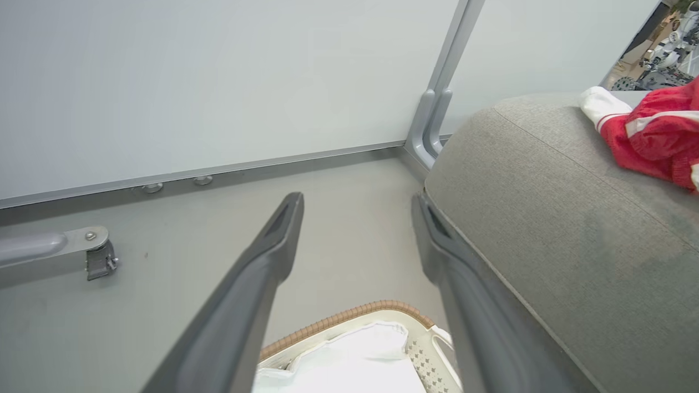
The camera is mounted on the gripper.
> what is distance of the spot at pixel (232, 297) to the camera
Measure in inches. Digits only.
2.5
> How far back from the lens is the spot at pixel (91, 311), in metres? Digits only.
0.406
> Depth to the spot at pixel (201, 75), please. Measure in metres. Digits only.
0.435
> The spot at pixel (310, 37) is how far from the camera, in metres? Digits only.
0.475
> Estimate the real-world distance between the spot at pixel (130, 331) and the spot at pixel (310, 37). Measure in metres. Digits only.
0.564
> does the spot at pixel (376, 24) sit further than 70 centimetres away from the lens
No
